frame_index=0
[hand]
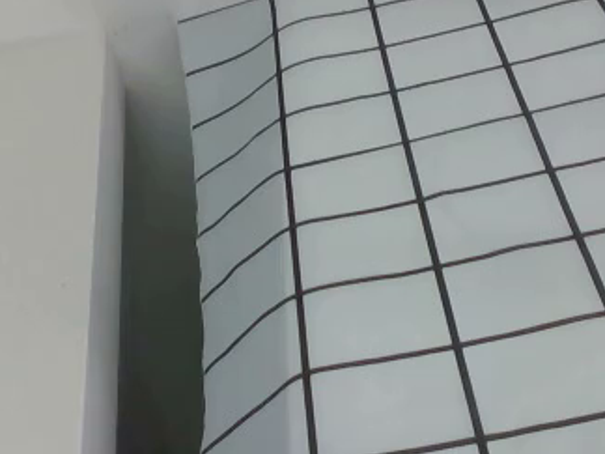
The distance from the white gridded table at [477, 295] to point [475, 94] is 12.1 centimetres.
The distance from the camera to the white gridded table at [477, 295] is 39.2 centimetres.
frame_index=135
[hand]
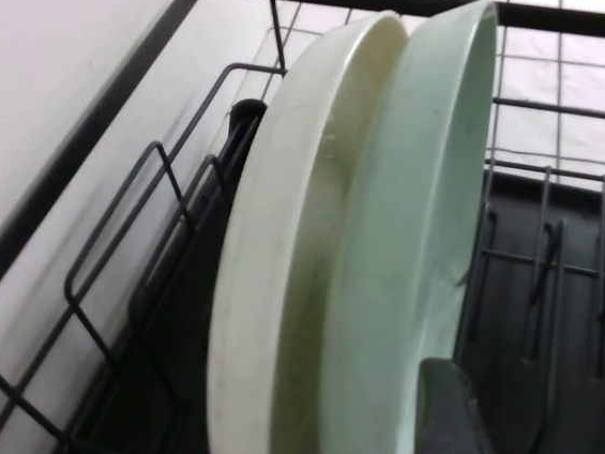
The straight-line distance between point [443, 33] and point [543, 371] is 20.9 centimetres.
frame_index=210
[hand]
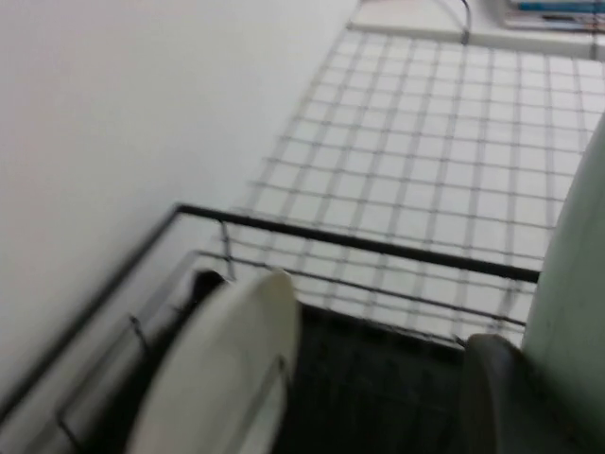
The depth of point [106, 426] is 42.9 centimetres.
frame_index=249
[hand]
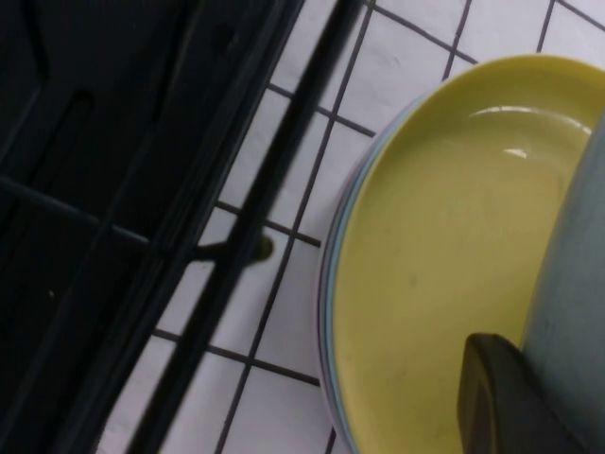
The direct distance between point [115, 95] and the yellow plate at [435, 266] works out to 12.3 centimetres.
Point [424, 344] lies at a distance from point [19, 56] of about 16.1 centimetres.
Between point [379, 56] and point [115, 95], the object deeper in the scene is point [379, 56].
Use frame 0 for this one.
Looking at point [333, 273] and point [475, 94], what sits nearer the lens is point [333, 273].
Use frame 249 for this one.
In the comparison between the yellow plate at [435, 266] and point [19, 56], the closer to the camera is point [19, 56].
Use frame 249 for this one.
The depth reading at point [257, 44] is 20.5 centimetres.
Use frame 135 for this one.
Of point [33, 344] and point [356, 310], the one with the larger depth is point [33, 344].
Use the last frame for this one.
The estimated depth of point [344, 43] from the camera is 22.4 centimetres.
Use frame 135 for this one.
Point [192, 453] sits 29.7 centimetres from the camera.
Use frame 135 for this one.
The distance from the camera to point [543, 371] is 31.6 centimetres.
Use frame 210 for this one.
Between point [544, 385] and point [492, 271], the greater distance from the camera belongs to point [492, 271].
